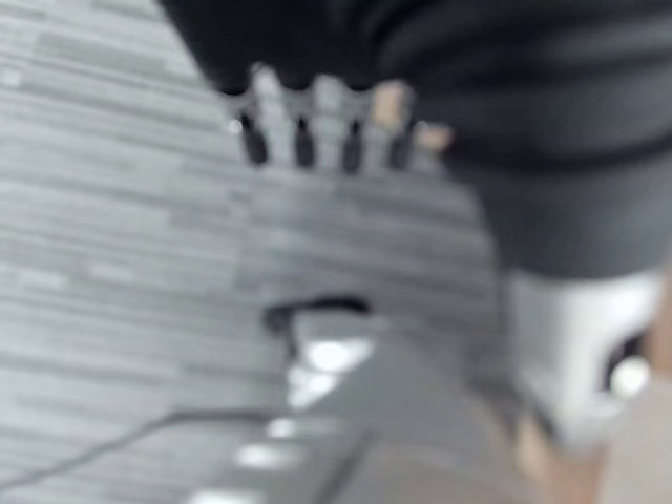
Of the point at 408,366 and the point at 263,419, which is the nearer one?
the point at 408,366

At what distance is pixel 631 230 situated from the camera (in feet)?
0.293

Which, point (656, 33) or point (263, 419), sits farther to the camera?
point (263, 419)

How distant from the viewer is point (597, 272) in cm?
10.4

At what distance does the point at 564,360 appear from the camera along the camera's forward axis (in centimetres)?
13.9

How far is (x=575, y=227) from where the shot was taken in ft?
0.297

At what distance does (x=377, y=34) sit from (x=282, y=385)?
1.610ft

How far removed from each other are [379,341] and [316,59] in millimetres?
229

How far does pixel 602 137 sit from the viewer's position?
6.6 cm

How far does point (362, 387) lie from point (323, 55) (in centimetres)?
17.6

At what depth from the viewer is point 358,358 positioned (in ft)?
0.859

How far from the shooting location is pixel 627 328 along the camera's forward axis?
120mm

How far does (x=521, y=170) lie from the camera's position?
0.268 feet

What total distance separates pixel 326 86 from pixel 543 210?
0.560 metres

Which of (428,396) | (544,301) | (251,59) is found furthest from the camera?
(428,396)

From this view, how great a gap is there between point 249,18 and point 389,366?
0.679 feet

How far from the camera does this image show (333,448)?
151 millimetres

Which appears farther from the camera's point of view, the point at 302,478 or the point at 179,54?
the point at 179,54

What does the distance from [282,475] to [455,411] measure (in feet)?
0.318

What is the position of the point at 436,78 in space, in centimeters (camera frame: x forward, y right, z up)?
(6.3, 1.8, 3.7)

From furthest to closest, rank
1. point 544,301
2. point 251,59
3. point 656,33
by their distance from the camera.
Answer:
point 544,301 → point 251,59 → point 656,33

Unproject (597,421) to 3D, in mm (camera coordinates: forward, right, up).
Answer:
(172, 133, -79)

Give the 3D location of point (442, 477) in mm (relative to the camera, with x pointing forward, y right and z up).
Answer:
(134, 40, -84)
